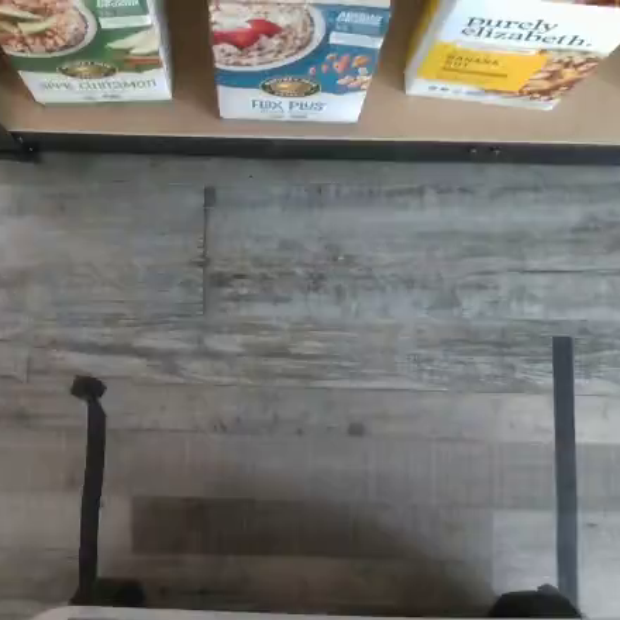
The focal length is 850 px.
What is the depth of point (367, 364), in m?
0.84
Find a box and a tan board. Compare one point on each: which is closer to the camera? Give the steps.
Box: at (293, 59), depth ≈ 65.4 cm
Tan board: at (600, 113), depth ≈ 76.5 cm
Comparison: 65.4 < 76.5
Closer to the camera: box
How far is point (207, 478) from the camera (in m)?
0.85
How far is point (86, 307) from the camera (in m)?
0.87
